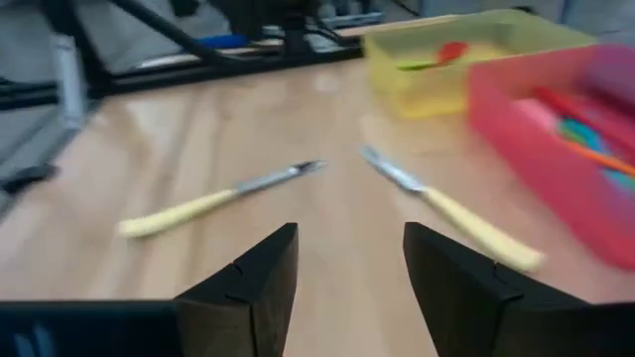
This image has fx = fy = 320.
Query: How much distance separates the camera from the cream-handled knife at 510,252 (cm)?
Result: About 24.3 cm.
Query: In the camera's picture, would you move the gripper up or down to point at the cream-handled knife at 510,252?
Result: Down.
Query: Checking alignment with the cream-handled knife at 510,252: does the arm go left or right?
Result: Right.
